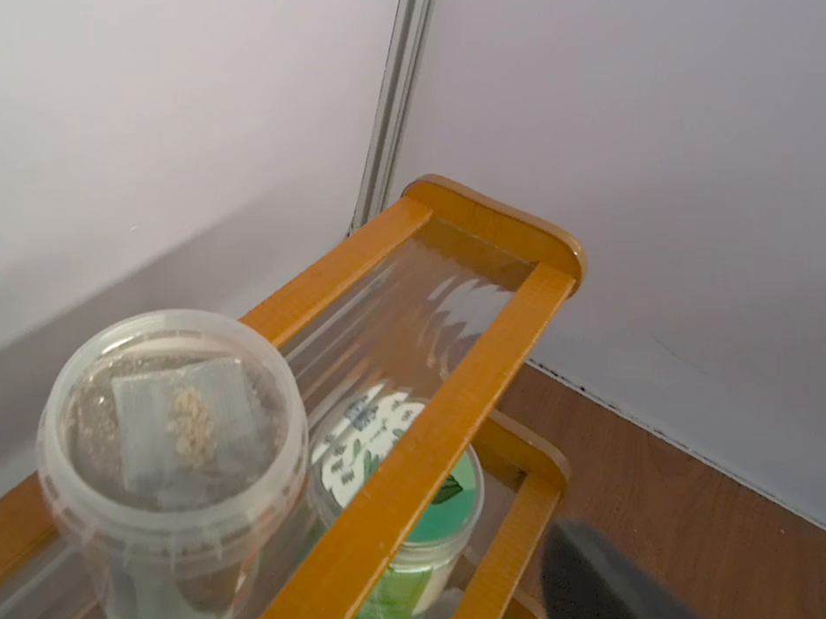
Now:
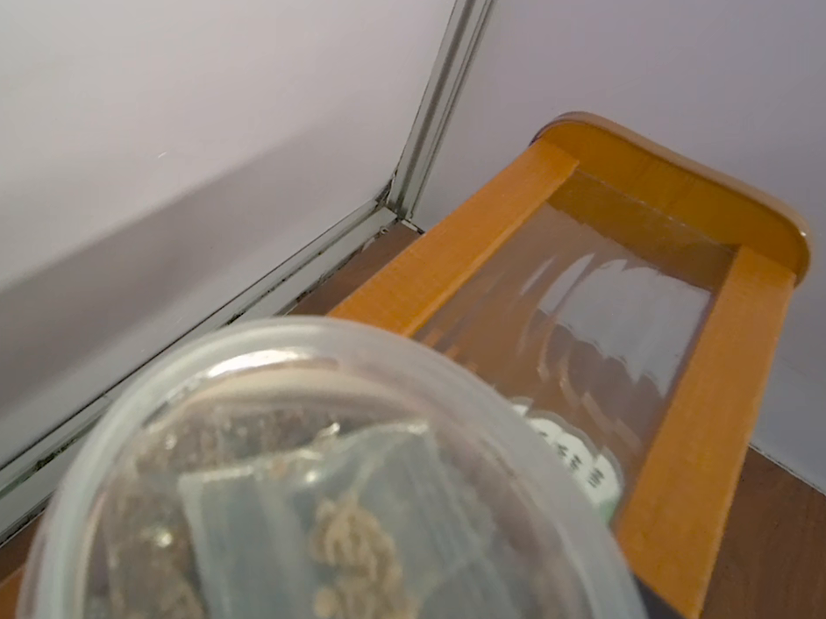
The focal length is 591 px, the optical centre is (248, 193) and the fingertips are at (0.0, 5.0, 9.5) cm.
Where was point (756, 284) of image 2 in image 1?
[542, 288]
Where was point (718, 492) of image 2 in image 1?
[473, 416]
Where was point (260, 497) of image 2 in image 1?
[149, 387]
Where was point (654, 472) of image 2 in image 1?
[434, 407]
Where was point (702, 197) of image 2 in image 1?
[511, 230]
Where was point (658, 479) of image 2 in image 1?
[435, 411]
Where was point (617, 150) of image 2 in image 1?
[455, 200]
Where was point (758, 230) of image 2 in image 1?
[548, 250]
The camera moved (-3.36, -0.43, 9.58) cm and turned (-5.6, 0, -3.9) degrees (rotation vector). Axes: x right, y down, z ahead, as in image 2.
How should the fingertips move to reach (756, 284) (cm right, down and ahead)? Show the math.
Match in image 1: (542, 288)
Lens distortion: small
With the camera's turn undone = (542, 288) rotated by (5.6, 0, 3.9) degrees = (533, 249)
Shift in x = 533 - 756 = -223 px
Pixels from centre = 533 - 248 = 285 px
Depth = (focal length * move right - pixels from centre * move ahead) / shift = (591 * (-3.36) - 285 * 9.58) / (-223) = (-1985.76 - 2730.3) / (-223) = -4716.06 / (-223) = 21.1 cm
Right of the camera ~ 18.1 cm
Down from the camera ~ 3.0 cm
Offset = (right, down, depth) - fingertips = (18.1, 3.0, 21.1) - (0.0, 5.0, 9.5) = (18.1, -2.0, 11.6) cm
If I closed now, would that point be between the fingertips? no
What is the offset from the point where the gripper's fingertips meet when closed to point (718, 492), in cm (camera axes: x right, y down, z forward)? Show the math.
Match in image 1: (473, 416)
Lens distortion: small
With the camera's turn undone = (473, 416) rotated by (5.6, 0, 3.9) degrees = (452, 366)
Shift in x = 452 - 718 = -266 px
Pixels from centre = 452 - 248 = 204 px
Depth = (focal length * move right - pixels from centre * move ahead) / shift = (591 * (-3.36) - 204 * 9.58) / (-266) = (-1985.76 - 1954.32) / (-266) = -3940.08 / (-266) = 14.8 cm
Right of the camera ~ 11.8 cm
Down from the camera ~ 7.0 cm
Offset = (right, down, depth) - fingertips = (11.8, 7.0, 14.8) - (0.0, 5.0, 9.5) = (11.8, 2.0, 5.3) cm
If I closed now, would that point be between the fingertips? no
